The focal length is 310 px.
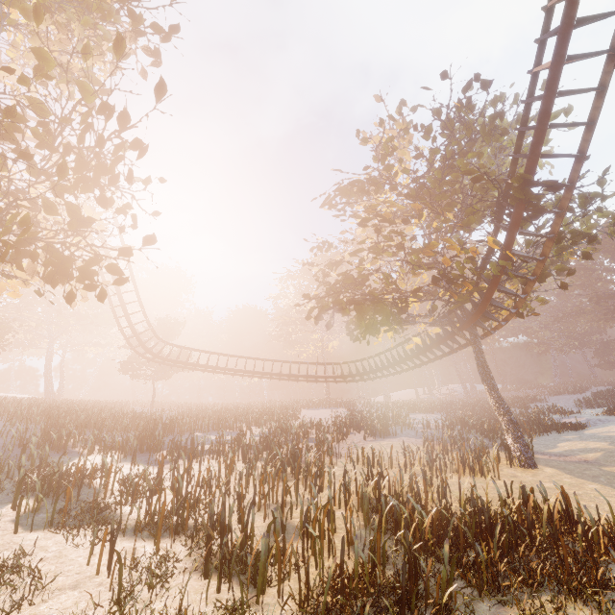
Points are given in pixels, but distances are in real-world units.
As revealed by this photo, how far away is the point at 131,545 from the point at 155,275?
6171cm

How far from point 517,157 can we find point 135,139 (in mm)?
12644

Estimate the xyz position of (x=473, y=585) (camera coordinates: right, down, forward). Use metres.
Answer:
(3.16, 5.31, 5.87)

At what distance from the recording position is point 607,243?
164 ft

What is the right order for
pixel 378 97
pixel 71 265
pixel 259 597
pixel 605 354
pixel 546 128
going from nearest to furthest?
pixel 259 597
pixel 71 265
pixel 546 128
pixel 378 97
pixel 605 354

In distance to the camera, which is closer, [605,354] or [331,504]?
[331,504]

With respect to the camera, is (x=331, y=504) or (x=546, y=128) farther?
(x=546, y=128)

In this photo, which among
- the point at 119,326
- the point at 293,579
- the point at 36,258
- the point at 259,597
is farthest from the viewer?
the point at 119,326

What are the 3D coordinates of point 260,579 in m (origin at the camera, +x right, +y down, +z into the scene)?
(-0.84, 4.90, 5.53)

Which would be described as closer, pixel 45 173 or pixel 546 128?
pixel 45 173

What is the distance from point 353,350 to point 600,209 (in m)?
53.7

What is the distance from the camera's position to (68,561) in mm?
6641

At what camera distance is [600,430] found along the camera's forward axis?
848 inches

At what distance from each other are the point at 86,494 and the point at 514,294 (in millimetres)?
17957

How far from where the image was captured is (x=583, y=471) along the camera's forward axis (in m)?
13.6

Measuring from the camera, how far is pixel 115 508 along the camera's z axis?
8.93 meters

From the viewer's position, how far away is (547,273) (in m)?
14.2

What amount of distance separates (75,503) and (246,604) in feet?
24.8

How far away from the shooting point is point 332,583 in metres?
5.96

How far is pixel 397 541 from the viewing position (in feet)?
23.5

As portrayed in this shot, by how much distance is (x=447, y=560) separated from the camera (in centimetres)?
562

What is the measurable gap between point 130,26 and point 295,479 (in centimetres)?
1561

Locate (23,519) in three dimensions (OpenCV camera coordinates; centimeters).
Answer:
(-771, 575, 835)
